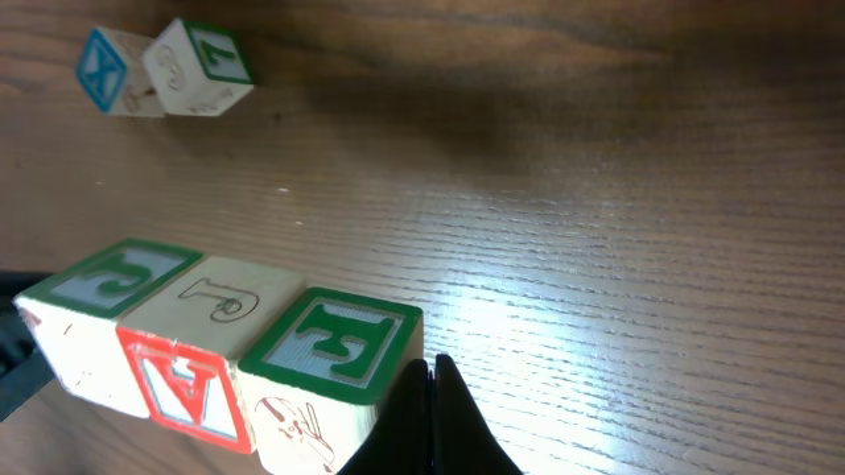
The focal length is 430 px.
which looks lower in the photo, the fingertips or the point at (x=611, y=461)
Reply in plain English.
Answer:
The point at (x=611, y=461) is lower in the photo.
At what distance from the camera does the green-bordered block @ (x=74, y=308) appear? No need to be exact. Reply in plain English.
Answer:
The scene depth at the green-bordered block @ (x=74, y=308) is 10 cm.
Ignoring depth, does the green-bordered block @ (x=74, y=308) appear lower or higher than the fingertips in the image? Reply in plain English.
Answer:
The green-bordered block @ (x=74, y=308) is higher in the image.
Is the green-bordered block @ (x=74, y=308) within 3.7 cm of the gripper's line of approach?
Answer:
nope
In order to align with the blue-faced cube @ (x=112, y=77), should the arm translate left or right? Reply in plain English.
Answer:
The blue-faced cube @ (x=112, y=77) is positioned to the gripper's left.
